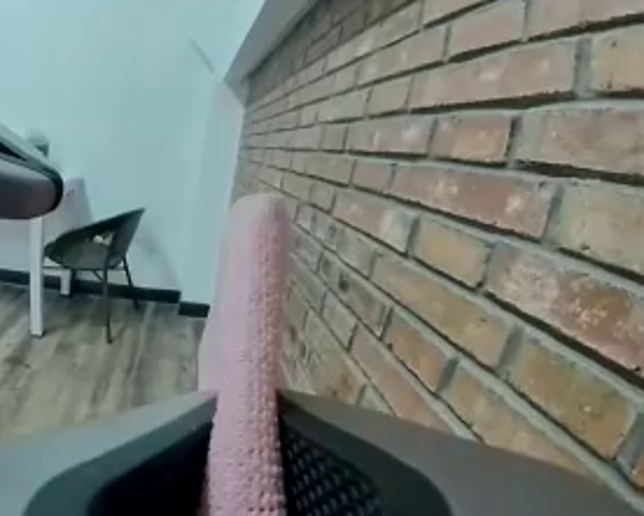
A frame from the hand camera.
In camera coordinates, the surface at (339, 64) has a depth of sixty-seven centimetres.
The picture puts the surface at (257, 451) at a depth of eight centimetres.
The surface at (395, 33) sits forty-eight centimetres from the camera.
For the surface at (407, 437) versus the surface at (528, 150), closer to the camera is the surface at (407, 437).
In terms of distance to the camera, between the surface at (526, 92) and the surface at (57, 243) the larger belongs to the surface at (57, 243).
